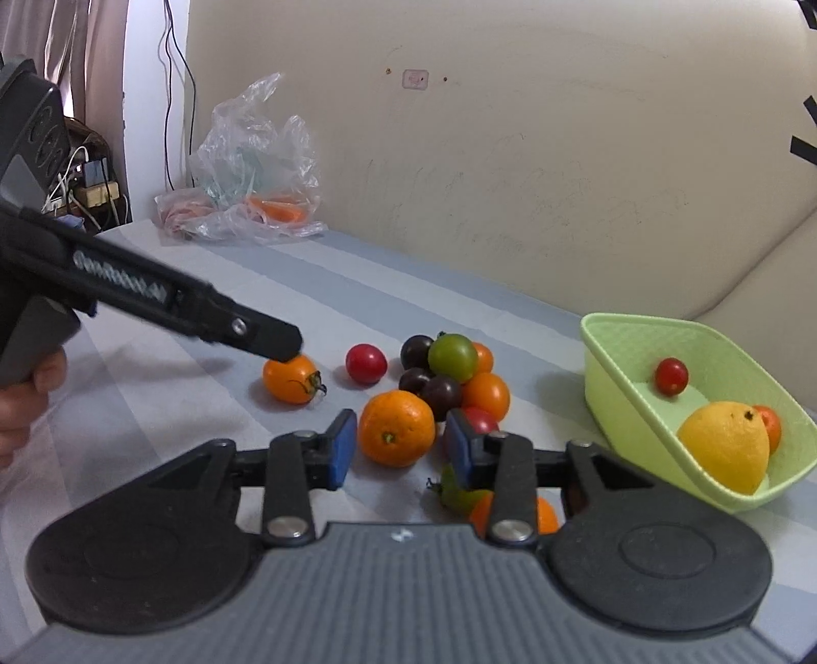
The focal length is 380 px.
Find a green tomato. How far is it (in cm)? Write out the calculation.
Location: (452, 356)
Edges: (430, 348), (477, 364)
Size in pixels = √((477 - 430)² + (364 - 348)²) = 50 px
Real size ≈ 2.7 cm
Distance = focal length × real size / size in pixels = 380 × 2.7 / 50 = 20.5 cm
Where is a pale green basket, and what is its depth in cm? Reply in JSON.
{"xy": [639, 420], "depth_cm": 15.7}
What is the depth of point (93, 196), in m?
0.482
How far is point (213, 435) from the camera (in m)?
0.178
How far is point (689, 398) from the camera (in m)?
0.237
